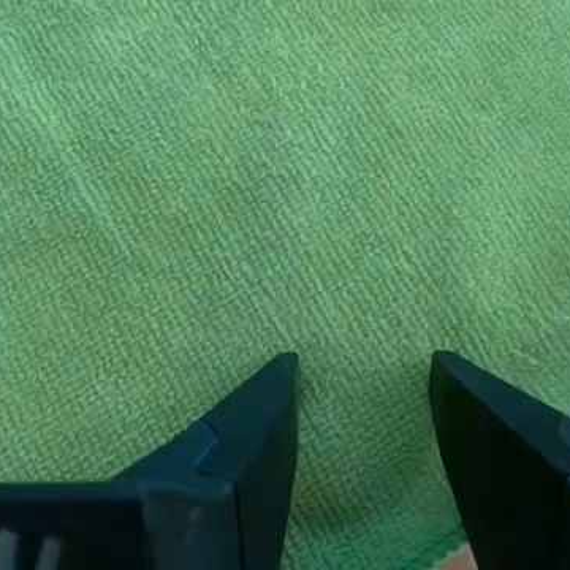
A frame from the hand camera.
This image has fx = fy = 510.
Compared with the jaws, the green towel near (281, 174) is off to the left.
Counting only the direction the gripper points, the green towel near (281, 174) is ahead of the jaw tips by twenty-six millimetres.
